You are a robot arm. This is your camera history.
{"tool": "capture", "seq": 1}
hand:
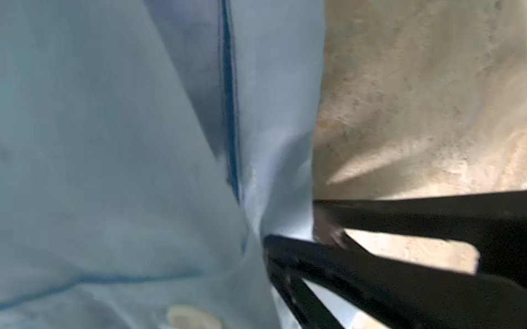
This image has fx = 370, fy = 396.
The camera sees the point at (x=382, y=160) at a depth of 0.167 meters.
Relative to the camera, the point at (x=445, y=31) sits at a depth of 0.149 meters.
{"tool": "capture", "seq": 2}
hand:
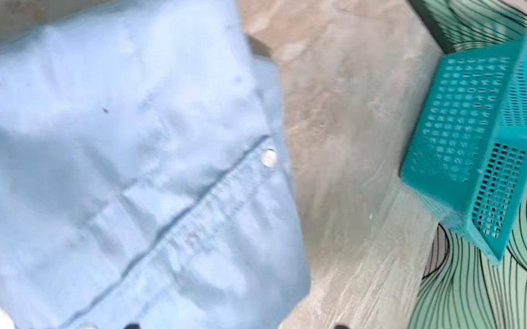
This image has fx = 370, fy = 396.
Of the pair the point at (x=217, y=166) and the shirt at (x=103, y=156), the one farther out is the point at (x=217, y=166).
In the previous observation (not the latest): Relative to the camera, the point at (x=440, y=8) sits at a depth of 0.144 meters.
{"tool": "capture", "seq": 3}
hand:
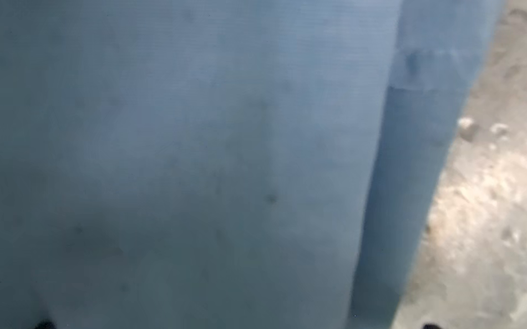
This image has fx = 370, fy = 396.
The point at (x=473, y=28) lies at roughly 0.083 meters from the camera.
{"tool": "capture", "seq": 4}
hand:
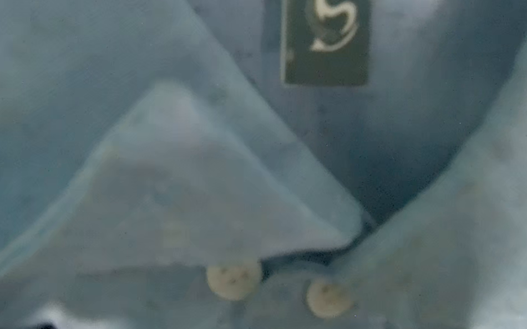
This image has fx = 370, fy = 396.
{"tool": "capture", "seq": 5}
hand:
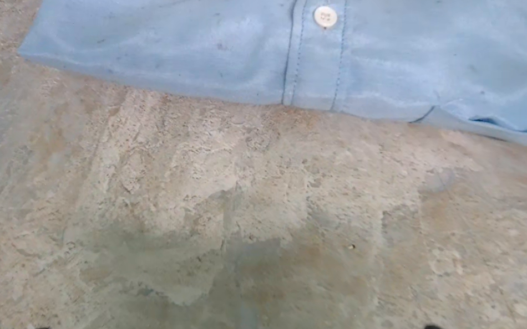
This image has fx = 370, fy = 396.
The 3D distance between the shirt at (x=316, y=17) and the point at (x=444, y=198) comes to 0.104 meters.
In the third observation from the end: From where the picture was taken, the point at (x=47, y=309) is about 0.095 meters away.
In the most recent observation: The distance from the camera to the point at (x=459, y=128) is 0.193 meters.
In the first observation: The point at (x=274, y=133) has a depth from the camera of 0.127 meters.
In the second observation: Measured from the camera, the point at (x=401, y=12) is 0.447 meters away.
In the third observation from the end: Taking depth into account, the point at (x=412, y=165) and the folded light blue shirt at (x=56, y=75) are 0.085 meters apart.
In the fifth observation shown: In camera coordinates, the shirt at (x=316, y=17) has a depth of 0.186 meters.
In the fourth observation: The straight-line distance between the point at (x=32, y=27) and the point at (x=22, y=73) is 0.009 meters.
